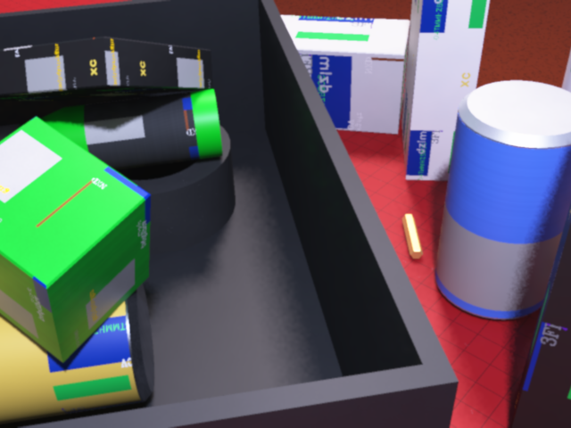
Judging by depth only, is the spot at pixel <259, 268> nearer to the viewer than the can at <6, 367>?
Nope
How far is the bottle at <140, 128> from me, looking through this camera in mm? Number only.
405
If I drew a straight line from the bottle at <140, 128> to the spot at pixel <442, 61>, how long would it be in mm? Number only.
203
